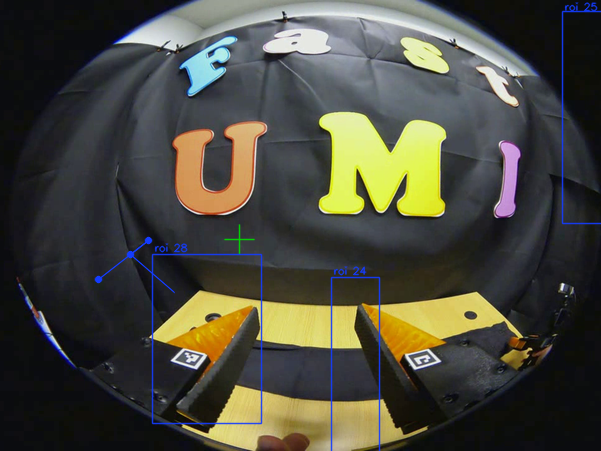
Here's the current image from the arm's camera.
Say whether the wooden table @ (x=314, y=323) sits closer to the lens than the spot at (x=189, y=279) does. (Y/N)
Y

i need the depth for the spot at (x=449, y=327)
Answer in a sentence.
I'd estimate 42.4 cm.

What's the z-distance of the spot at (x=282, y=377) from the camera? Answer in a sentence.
The depth is 33.9 cm.

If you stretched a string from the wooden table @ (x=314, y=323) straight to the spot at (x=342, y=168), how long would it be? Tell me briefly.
52.9 cm or so.

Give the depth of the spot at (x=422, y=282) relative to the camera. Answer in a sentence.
The camera is 55.2 cm from the spot at (x=422, y=282).

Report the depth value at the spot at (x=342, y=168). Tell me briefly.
49.8 cm or so.

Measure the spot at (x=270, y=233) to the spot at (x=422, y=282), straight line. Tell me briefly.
~52.8 cm

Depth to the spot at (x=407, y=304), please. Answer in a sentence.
It's about 59.3 cm away.

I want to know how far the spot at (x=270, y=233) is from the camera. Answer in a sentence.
The camera is 56.8 cm from the spot at (x=270, y=233).

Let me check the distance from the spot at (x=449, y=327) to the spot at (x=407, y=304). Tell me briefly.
roughly 19.6 cm

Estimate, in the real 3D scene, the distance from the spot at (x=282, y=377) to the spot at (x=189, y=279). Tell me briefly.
Around 56.3 cm.

